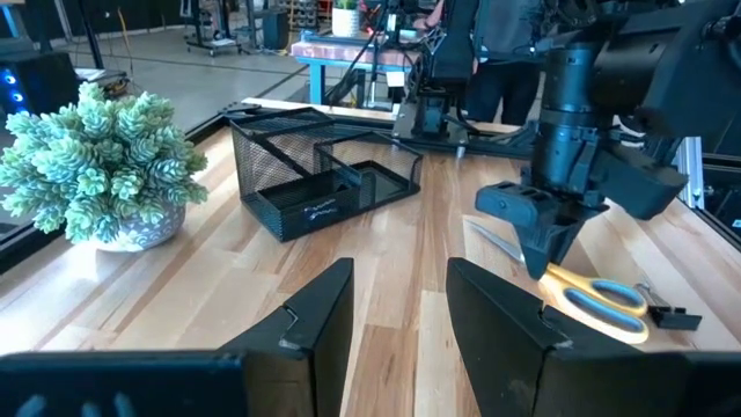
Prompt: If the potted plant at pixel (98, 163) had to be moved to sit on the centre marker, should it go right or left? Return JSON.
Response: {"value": "right"}

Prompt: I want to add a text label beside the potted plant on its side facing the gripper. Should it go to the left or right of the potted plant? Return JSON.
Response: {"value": "right"}

